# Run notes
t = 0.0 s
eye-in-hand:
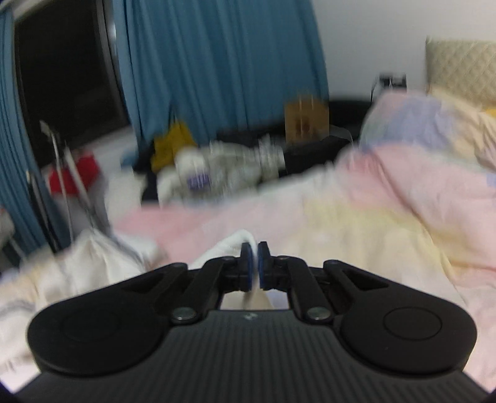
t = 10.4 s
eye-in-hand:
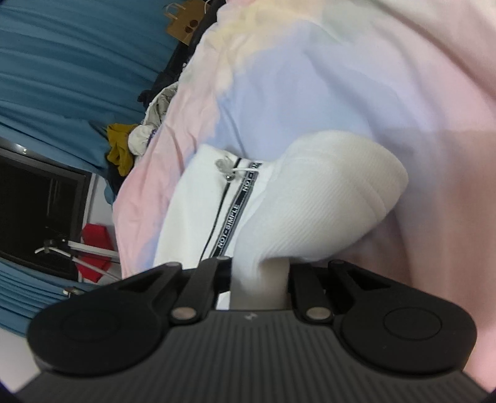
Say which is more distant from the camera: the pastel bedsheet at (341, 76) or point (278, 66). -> point (278, 66)
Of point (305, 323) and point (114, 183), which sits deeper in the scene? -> point (114, 183)
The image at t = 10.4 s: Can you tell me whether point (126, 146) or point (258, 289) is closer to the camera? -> point (258, 289)
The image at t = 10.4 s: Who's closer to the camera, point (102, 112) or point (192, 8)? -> point (192, 8)
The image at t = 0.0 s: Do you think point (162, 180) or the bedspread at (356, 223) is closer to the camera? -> bedspread at (356, 223)
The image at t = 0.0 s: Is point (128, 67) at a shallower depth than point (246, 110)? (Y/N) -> Y
